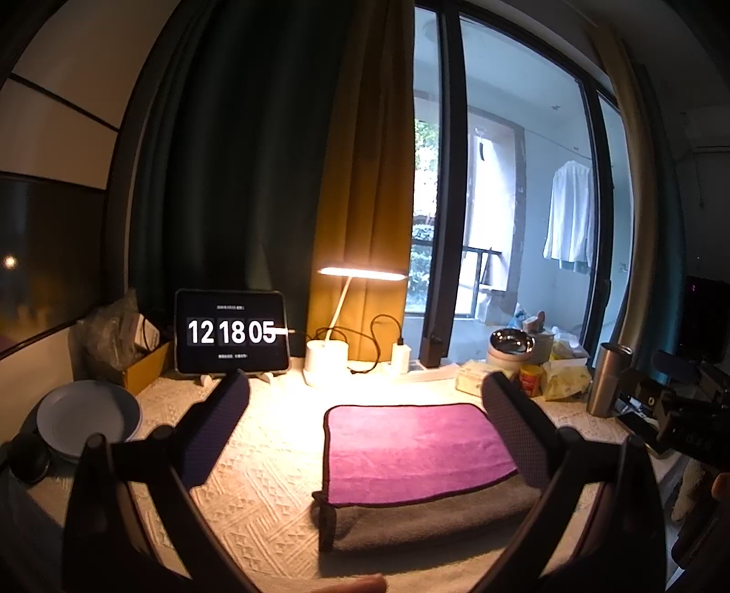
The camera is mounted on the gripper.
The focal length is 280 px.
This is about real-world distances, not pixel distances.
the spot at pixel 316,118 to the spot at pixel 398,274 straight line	43.0 cm
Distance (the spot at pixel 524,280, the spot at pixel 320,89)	239.6 cm
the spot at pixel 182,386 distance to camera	43.7 cm
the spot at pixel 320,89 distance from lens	54.3 cm
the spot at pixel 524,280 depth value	227.5 cm
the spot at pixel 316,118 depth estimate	56.3 cm
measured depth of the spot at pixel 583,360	48.7 cm
